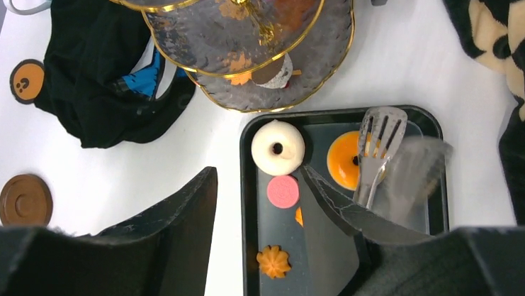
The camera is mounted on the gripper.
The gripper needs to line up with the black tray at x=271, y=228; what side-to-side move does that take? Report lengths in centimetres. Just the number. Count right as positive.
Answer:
+1.6
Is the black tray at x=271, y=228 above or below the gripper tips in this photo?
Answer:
below
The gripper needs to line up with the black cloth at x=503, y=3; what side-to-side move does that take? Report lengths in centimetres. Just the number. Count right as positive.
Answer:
+24.5
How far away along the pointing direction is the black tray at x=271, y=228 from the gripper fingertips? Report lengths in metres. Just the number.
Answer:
0.084
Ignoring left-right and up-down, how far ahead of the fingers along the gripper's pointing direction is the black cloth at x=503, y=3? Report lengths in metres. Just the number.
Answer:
0.215
